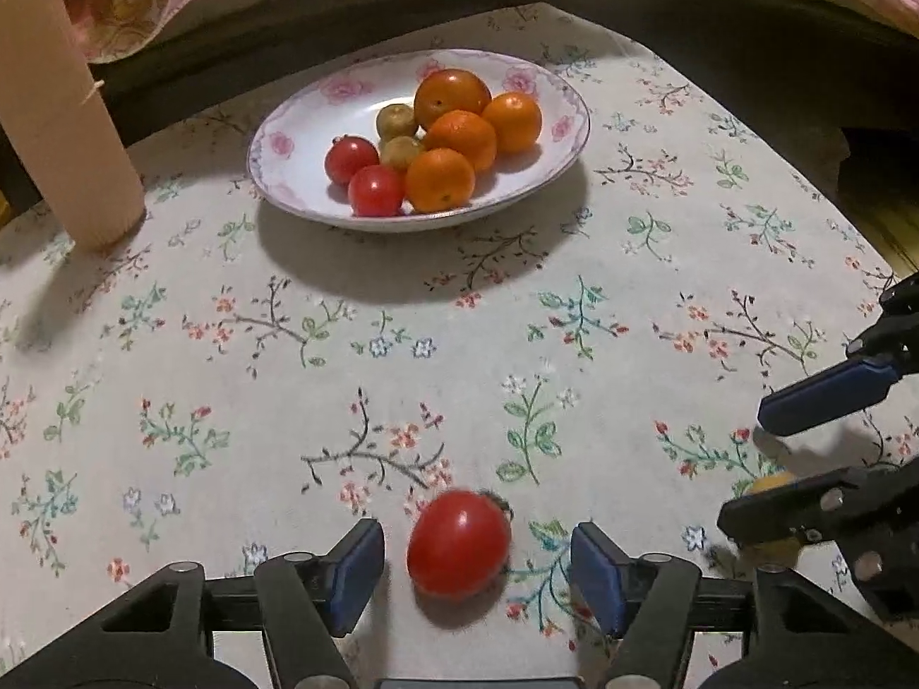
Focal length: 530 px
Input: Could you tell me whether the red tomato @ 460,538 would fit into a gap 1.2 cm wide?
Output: No
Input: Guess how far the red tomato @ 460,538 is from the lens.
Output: Approx. 14.5 cm
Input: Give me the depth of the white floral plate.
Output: Approx. 26.0 cm
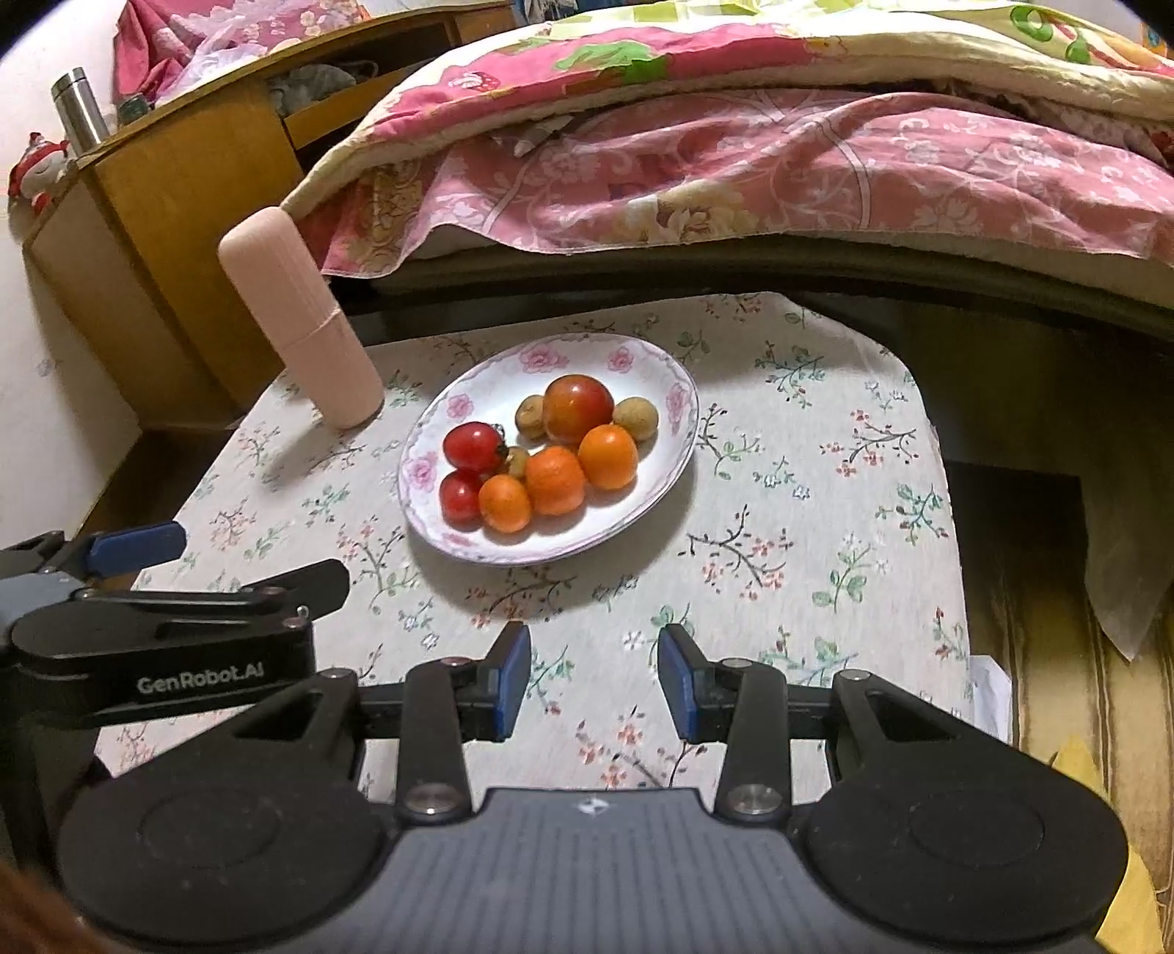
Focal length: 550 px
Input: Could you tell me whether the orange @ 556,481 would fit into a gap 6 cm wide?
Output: Yes
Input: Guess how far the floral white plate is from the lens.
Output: Approx. 34.4 cm
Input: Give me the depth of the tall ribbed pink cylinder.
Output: Approx. 28.9 cm
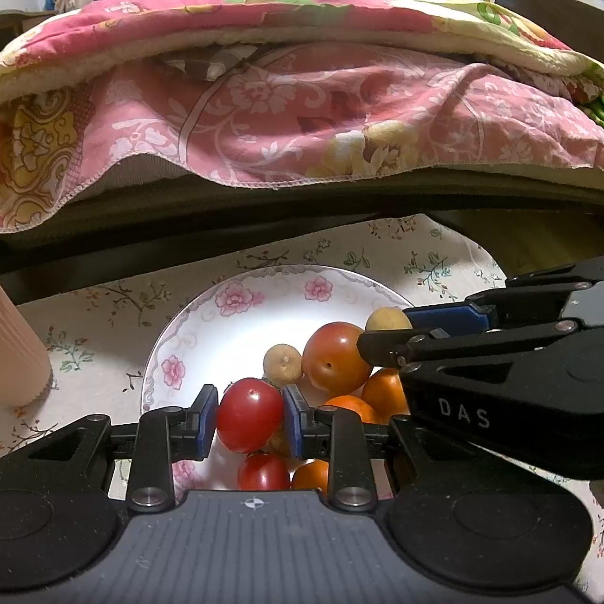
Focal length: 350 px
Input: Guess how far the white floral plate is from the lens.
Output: Approx. 22.1 cm
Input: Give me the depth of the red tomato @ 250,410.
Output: Approx. 14.4 cm
